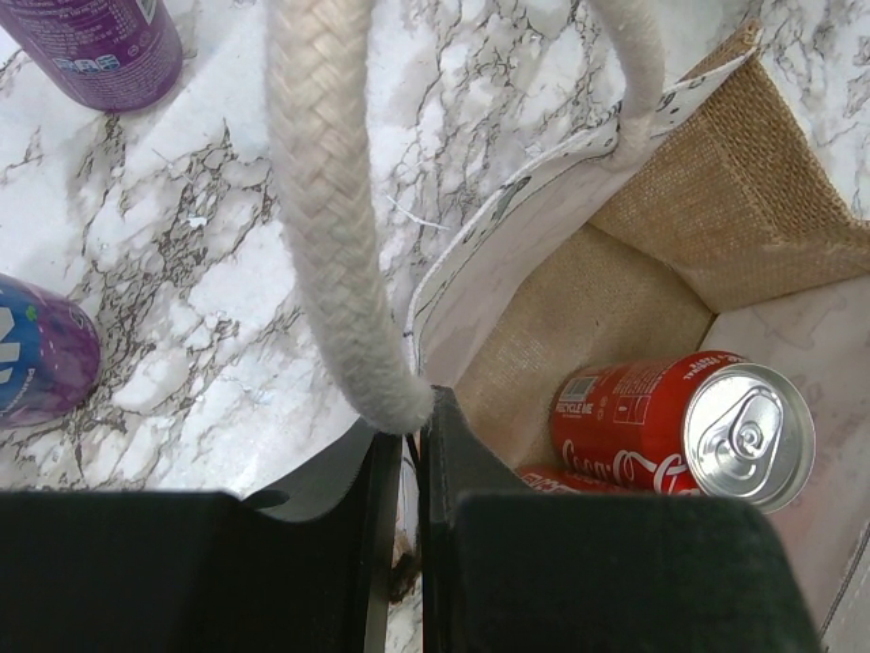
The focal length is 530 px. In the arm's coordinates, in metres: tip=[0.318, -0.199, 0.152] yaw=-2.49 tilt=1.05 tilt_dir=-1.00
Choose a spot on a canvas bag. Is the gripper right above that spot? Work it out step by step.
Canvas bag: at (723, 221)
Where the gripper would land: (385, 411)
Error right in the picture ≈ 0.127 m
Error up in the picture ≈ 0.072 m
Picture right, in the arm's axes = (cos(yaw), sin(yaw)) = (cos(-2.49), sin(-2.49)) = (-0.795, -0.606)
Picture up, in the arm's axes = (-sin(yaw), cos(yaw)) = (0.606, -0.795)
Move = error right · picture right + error up · picture up = 0.127 · (-0.795, -0.606) + 0.072 · (0.606, -0.795) = (-0.057, -0.134) m
Goal = tip + move = (0.318, -0.199) + (-0.057, -0.134) = (0.261, -0.333) m
Distance to move = √((-0.057)² + (-0.134)²) = 0.146 m
Lined up (within 0.02 m)? 0.146 ≥ 0.02, so no
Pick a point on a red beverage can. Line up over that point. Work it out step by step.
Red beverage can: at (708, 422)
Where the gripper would land: (385, 411)
Error right in the picture ≈ 0.107 m
Error up in the picture ≈ -0.006 m
Picture right, in the arm's axes = (cos(yaw), sin(yaw)) = (cos(-2.49), sin(-2.49)) = (-0.795, -0.606)
Picture up, in the arm's axes = (-sin(yaw), cos(yaw)) = (0.606, -0.795)
Move = error right · picture right + error up · picture up = 0.107 · (-0.795, -0.606) + (-0.006) · (0.606, -0.795) = (-0.089, -0.060) m
Goal = tip + move = (0.318, -0.199) + (-0.089, -0.060) = (0.229, -0.259) m
Distance to move = √((-0.089)² + (-0.060)²) = 0.107 m
Lined up to begin with (within 0.02 m)? 0.107 ≥ 0.02, so no
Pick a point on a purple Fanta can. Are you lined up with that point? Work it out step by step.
Purple Fanta can: at (49, 343)
Where the gripper would land: (385, 411)
Error right in the picture ≈ -0.137 m
Error up in the picture ≈ 0.025 m
Picture right, in the arm's axes = (cos(yaw), sin(yaw)) = (cos(-2.49), sin(-2.49)) = (-0.795, -0.606)
Picture up, in the arm's axes = (-sin(yaw), cos(yaw)) = (0.606, -0.795)
Move = error right · picture right + error up · picture up = -0.137 · (-0.795, -0.606) + 0.025 · (0.606, -0.795) = (0.124, 0.063) m
Goal = tip + move = (0.318, -0.199) + (0.124, 0.063) = (0.442, -0.136) m
Distance to move = √(0.124² + 0.063²) = 0.139 m
Lined up (within 0.02 m)? 0.139 ≥ 0.02, so no
